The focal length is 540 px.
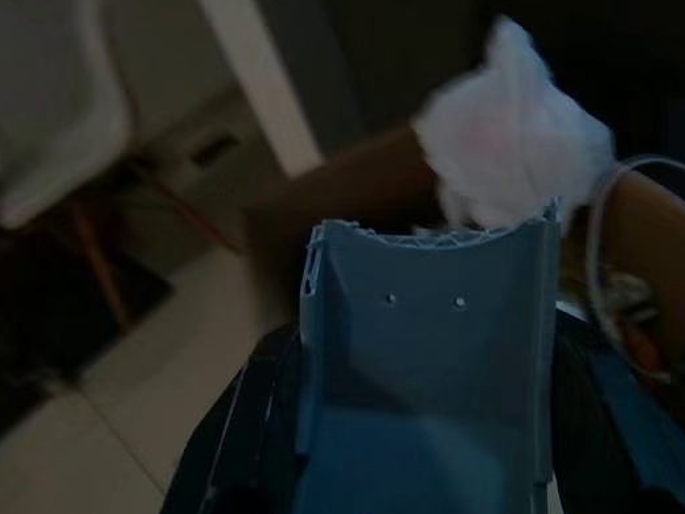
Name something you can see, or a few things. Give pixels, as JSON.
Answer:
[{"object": "crumpled white plastic bag", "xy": [513, 140]}]

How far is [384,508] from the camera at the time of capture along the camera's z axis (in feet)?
0.31

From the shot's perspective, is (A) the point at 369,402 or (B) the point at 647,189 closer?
(A) the point at 369,402

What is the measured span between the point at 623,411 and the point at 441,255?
3.9 centimetres

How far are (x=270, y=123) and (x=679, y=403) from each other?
722 mm

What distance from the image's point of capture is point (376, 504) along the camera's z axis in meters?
0.10

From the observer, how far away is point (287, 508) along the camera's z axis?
0.09 m

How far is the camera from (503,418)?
9.7 centimetres

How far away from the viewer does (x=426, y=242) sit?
9.6 centimetres

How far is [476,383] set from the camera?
0.10m

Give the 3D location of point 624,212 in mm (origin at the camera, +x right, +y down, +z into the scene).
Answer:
(186, -30, 341)

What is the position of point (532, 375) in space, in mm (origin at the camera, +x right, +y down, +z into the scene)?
(34, 21, 93)

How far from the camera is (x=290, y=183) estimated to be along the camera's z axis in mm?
479

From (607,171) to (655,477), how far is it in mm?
326

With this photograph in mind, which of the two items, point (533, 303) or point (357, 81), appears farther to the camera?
point (357, 81)

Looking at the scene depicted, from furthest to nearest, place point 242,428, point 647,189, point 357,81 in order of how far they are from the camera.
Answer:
point 357,81
point 647,189
point 242,428

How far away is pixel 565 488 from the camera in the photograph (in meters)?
0.09

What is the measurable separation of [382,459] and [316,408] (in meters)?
0.01
